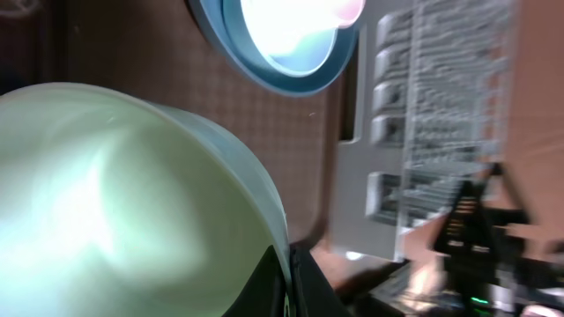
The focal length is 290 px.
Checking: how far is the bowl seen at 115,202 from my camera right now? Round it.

13 cm

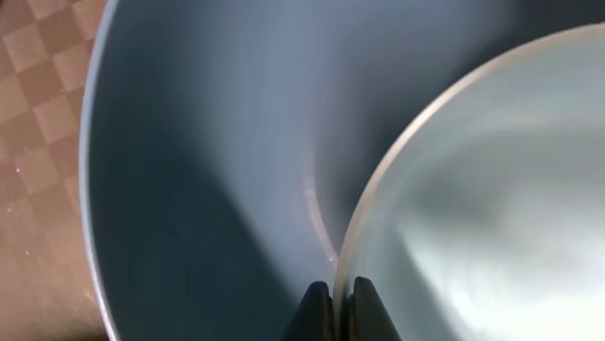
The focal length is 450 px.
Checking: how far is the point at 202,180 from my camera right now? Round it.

11 cm

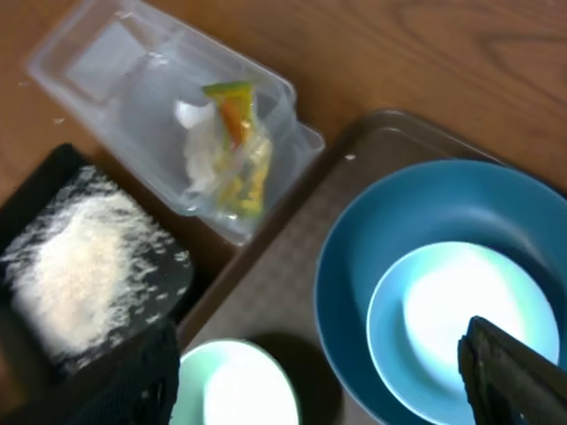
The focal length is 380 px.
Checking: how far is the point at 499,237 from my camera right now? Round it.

29 cm

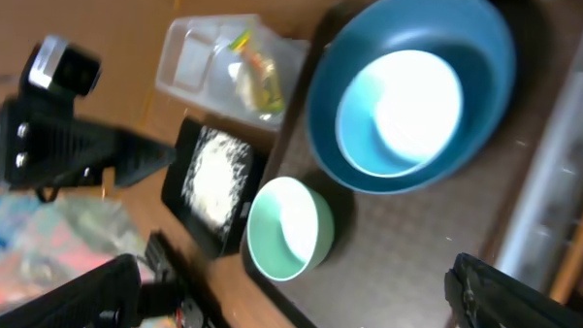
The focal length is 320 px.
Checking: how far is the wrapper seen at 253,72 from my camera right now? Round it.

48 cm

